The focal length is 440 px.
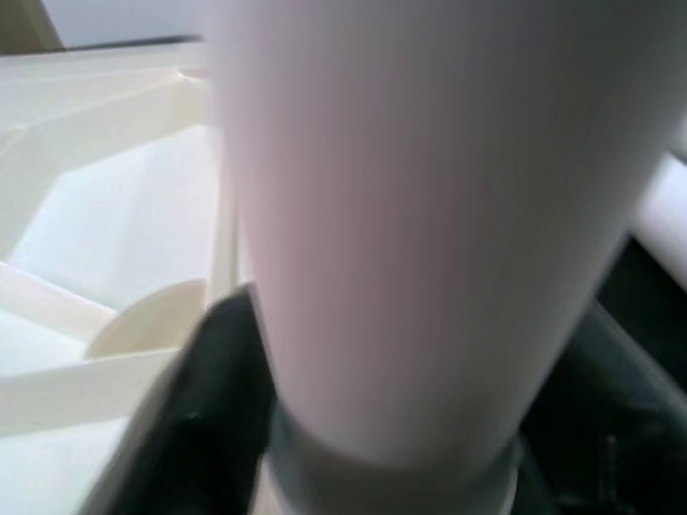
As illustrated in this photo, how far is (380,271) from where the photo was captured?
51 millimetres

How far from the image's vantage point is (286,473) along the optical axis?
6.6 centimetres

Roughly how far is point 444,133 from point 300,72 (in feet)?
0.050

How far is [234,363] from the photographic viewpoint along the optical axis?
6.2cm

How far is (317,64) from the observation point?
0.041 metres

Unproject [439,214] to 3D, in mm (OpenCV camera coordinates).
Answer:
(10, -4, 47)

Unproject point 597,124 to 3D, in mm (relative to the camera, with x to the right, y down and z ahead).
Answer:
(25, -13, 43)

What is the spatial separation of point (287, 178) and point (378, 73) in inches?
0.60

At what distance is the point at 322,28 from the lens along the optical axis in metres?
0.039

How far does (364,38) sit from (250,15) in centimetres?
1.1

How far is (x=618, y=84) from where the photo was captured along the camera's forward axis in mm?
41

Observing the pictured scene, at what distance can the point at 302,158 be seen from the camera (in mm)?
47

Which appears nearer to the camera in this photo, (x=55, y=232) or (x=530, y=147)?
(x=530, y=147)

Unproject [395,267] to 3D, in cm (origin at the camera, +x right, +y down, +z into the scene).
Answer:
(0.6, 0.2, 5.0)

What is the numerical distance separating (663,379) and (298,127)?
0.201 ft

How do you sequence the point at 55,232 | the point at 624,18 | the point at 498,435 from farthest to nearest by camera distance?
the point at 55,232 → the point at 498,435 → the point at 624,18

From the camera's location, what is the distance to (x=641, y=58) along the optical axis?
0.041 m

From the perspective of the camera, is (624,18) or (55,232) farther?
(55,232)

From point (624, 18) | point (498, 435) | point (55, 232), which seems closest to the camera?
point (624, 18)

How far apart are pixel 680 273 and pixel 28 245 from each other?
260mm

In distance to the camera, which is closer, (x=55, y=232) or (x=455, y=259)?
(x=455, y=259)

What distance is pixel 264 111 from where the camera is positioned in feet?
0.151
